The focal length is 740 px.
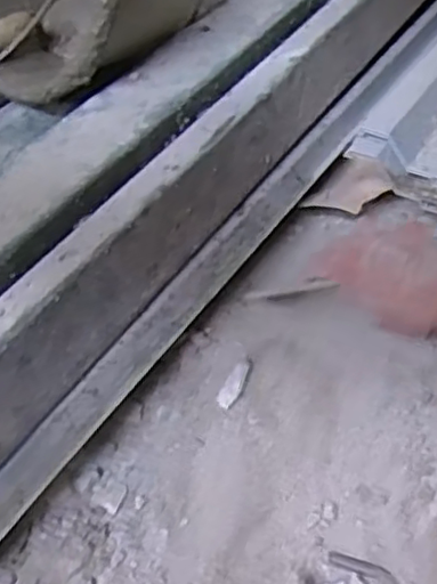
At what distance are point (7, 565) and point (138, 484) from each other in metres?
0.11

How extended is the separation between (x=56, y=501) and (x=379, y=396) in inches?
10.51

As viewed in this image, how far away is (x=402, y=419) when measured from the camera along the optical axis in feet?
1.93

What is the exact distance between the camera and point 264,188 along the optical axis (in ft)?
2.29

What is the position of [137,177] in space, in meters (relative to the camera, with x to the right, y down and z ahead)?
(-0.064, -0.092, 0.592)

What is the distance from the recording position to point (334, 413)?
59.9 centimetres

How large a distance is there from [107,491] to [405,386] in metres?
0.25

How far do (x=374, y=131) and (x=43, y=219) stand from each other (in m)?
0.34

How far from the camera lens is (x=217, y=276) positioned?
657 mm

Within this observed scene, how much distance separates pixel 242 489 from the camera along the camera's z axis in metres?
0.56

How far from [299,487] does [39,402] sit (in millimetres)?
202

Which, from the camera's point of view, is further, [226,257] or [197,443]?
[226,257]

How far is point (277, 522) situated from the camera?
0.54 m

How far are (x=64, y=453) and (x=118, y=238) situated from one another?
161 millimetres

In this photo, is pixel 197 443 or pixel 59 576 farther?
pixel 197 443

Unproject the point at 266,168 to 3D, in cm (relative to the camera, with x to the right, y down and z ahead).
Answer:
(4.5, -11.7, 69.1)

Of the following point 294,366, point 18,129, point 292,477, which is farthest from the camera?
point 18,129

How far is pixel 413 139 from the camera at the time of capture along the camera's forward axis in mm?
700

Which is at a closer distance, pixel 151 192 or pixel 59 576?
pixel 59 576

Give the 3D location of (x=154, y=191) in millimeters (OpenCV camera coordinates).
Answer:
(-50, -79, 580)

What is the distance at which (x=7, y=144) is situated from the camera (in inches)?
27.16

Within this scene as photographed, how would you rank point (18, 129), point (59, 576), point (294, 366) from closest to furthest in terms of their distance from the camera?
1. point (59, 576)
2. point (294, 366)
3. point (18, 129)

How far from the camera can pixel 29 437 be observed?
51.9 cm
